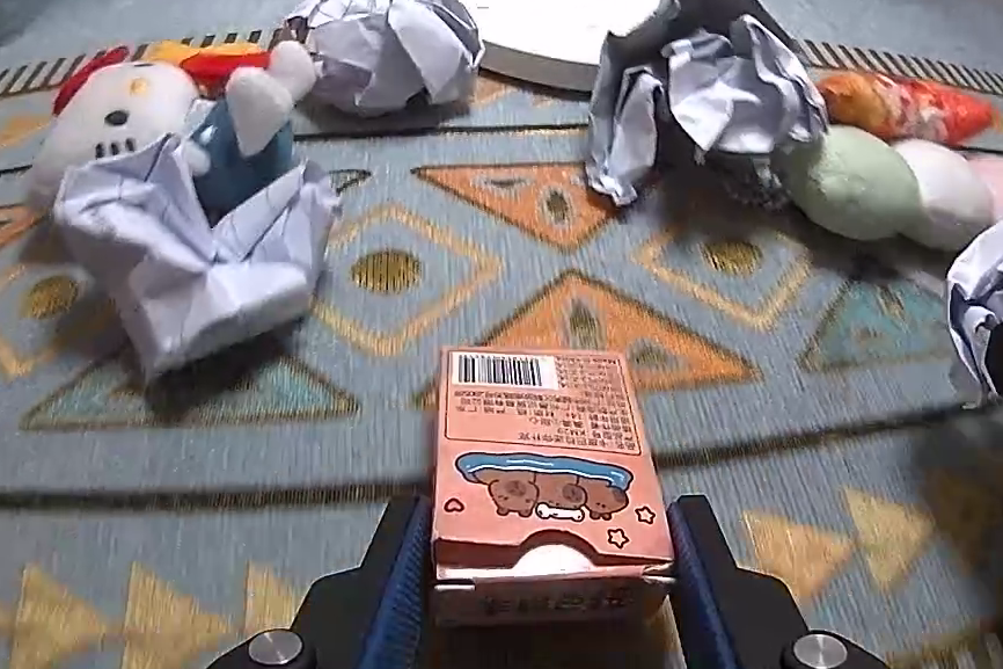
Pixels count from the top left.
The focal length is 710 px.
Reply with right or left: which side of the small pink carton @ column 535, row 451 is the cat plush on in the image?

left

The small pink carton @ column 535, row 451 wider than 2cm?

yes

To place the cat plush at the small pink carton @ column 535, row 451, would a person move it down or up in the picture?

down

